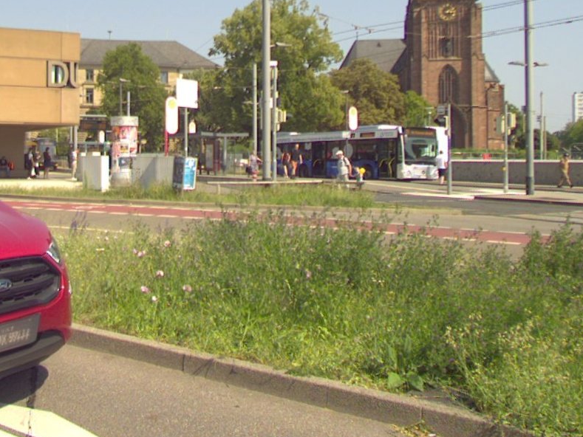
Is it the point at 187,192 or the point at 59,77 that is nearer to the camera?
the point at 187,192

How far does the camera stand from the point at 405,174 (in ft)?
128

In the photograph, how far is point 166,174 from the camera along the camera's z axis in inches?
863

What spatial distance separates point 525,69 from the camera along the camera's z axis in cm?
2913

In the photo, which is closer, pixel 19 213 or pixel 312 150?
pixel 19 213

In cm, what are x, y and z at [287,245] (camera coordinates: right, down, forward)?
(-6, 27, 775)

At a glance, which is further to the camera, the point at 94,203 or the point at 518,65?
the point at 518,65

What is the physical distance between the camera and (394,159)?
39.9 metres

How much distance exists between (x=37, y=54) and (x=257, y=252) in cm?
3100

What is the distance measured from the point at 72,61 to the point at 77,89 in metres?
1.42

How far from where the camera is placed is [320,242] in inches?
280

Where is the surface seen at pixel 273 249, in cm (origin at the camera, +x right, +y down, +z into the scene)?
(-19, 28, 715)

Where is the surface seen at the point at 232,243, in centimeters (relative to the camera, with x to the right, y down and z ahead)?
(-61, 25, 768)

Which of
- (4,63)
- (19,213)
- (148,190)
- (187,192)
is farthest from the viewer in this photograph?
(4,63)

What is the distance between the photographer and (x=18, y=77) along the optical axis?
113 feet

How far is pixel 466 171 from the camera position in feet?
162

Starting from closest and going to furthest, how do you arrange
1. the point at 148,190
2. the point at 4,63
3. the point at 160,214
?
the point at 160,214, the point at 148,190, the point at 4,63

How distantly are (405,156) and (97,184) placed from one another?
1987cm

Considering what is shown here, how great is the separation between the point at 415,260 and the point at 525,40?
23881 millimetres

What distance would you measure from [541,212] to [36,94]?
938 inches

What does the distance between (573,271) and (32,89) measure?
1291 inches

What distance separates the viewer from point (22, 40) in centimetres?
3462

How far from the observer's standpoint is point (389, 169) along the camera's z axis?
40.3m
